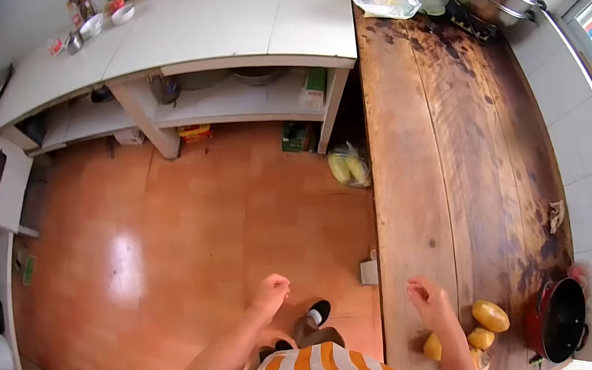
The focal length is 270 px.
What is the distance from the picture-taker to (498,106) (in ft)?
2.348

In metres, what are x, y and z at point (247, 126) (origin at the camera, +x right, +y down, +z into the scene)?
(-0.266, -0.313, 1.432)

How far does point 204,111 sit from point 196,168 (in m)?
0.371

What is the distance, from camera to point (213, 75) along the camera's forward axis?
111.8 cm

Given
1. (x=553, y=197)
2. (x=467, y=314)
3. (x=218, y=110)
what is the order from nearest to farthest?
1. (x=467, y=314)
2. (x=553, y=197)
3. (x=218, y=110)

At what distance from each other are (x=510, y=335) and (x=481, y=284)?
0.627 ft

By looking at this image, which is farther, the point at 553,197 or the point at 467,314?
the point at 553,197

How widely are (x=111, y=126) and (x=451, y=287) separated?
1455mm

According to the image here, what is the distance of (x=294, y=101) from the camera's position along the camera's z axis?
113.1 centimetres

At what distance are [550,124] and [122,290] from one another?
211.4 cm

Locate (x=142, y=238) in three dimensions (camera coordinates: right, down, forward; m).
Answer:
(-0.844, 0.247, 1.289)

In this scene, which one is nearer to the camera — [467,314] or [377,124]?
[467,314]

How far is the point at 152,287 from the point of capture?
1187 millimetres

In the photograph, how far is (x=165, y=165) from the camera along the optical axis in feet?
4.663

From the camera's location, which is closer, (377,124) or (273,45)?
(377,124)

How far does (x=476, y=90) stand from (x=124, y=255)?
1.764m

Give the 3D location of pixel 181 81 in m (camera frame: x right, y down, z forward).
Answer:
(-0.533, -0.473, 1.110)

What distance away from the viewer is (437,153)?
639 millimetres

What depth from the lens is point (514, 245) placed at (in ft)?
1.828

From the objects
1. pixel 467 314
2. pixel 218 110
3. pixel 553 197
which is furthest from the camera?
pixel 218 110

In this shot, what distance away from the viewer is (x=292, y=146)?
133.4cm

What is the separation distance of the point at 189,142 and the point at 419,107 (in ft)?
3.932

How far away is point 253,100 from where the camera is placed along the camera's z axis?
113.9cm
